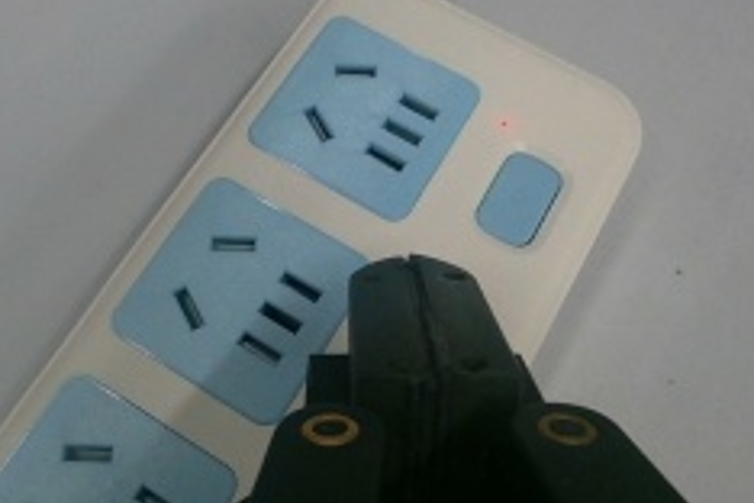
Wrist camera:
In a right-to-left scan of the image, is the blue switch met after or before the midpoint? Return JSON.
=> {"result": "before"}
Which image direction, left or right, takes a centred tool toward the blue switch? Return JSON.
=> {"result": "right"}
